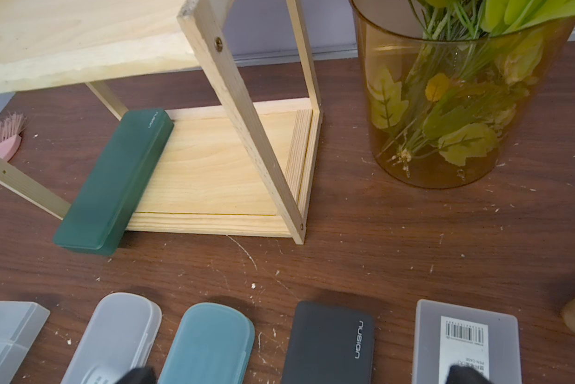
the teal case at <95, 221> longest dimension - 20.9 cm.
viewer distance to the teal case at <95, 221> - 37.8 cm.
